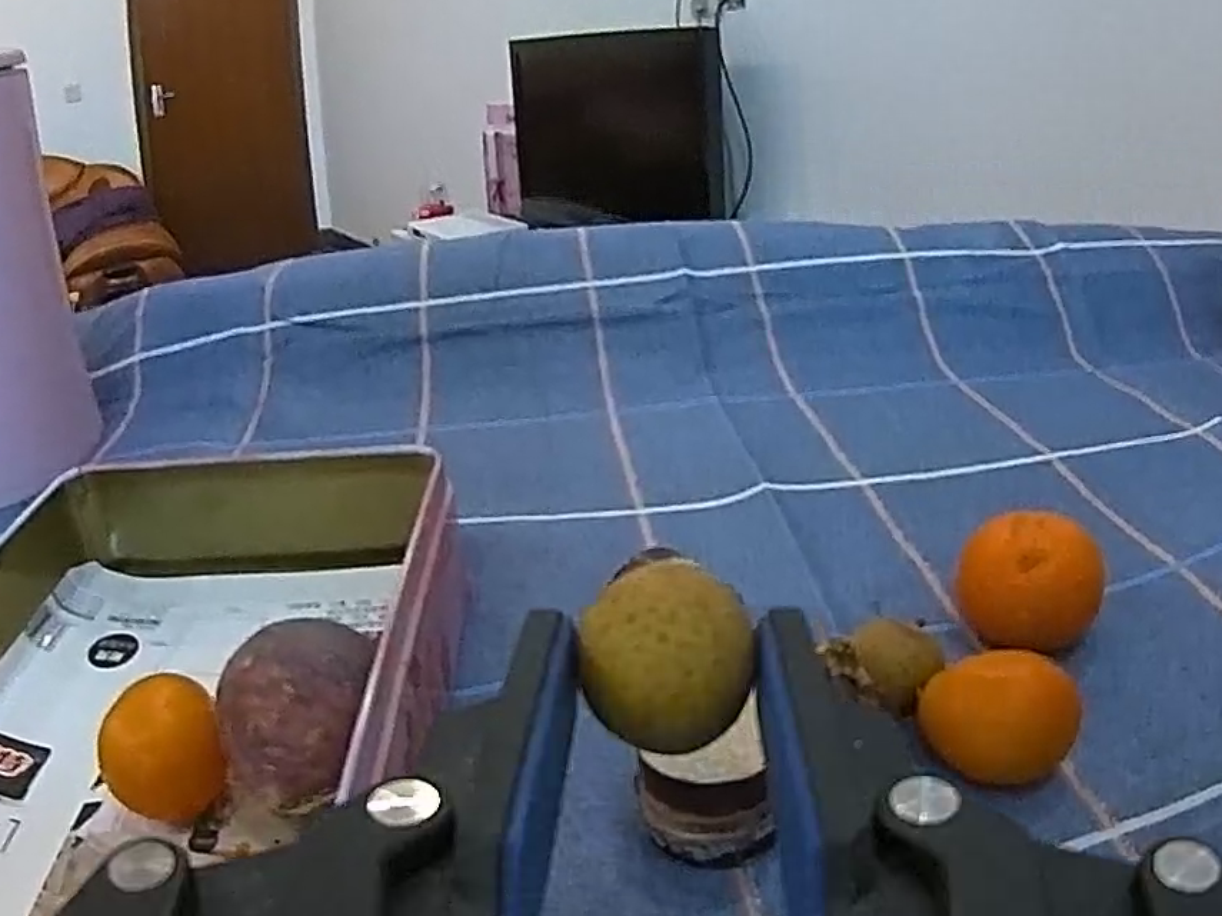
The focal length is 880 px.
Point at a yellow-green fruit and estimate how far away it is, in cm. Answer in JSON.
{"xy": [668, 628], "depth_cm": 11.2}
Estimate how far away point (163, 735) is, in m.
0.175
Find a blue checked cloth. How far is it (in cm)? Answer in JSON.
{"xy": [802, 409], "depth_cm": 40.7}
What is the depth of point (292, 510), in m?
0.279
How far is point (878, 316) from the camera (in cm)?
46.6
